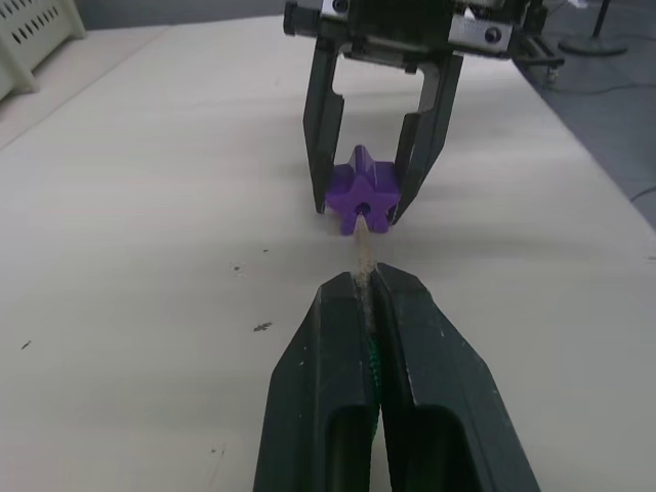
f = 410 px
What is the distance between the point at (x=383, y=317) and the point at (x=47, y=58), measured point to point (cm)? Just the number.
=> 58.5
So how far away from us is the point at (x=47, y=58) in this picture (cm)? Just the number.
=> 48.0
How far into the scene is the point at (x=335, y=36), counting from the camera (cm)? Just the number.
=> 15.1
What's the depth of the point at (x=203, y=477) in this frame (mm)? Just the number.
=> 115
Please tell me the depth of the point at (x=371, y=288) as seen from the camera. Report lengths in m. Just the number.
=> 0.087
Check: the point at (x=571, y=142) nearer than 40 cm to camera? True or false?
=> true
